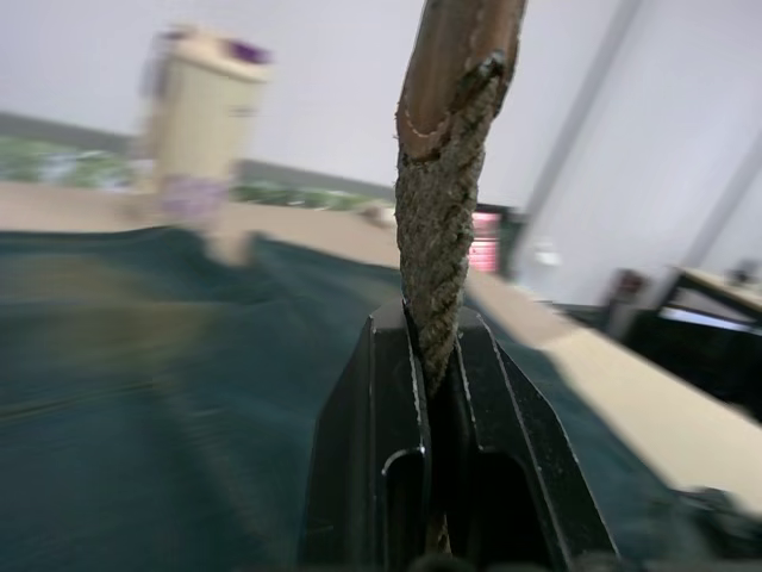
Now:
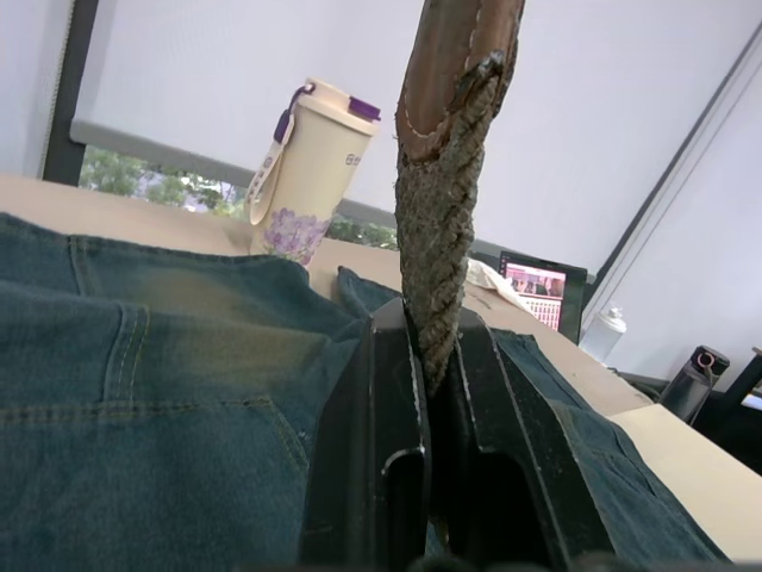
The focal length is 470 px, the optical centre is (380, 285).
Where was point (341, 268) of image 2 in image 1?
[253, 232]
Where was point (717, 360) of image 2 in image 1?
[639, 279]
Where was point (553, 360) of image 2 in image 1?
[485, 299]
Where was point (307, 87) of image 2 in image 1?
[175, 31]
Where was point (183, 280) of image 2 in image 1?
[63, 264]
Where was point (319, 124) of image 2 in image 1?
[201, 73]
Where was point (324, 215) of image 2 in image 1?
[218, 176]
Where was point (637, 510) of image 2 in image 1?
[574, 430]
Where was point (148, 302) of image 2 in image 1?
[15, 293]
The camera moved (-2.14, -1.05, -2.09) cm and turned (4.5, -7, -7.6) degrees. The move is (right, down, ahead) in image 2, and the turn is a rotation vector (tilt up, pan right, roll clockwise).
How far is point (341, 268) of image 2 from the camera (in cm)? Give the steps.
Same point in image 1: (253, 232)
Lens distortion: small
Without the rotation = (253, 232) rotated by (-4.5, 7, 7.6) degrees = (319, 258)
Parallax in x = 319 - 341 = -22 px
Pixels from centre = 319 - 380 = -61 px
Depth = (focal length * move right - pixels from centre * move ahead) / parallax = (470 * (-2.14) - (-61) * (-2.09)) / (-22) = (-1005.8 - 127.49) / (-22) = -1133.29 / (-22) = 51.5 cm
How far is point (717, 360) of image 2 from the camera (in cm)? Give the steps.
Same point in image 1: (639, 279)
Lens distortion: small
Without the rotation = (639, 279) rotated by (-4.5, 7, 7.6) degrees = (717, 358)
Parallax in y = 358 - 360 = -2 px, too small to triangulate
Depth by eye ~ 96.0 cm
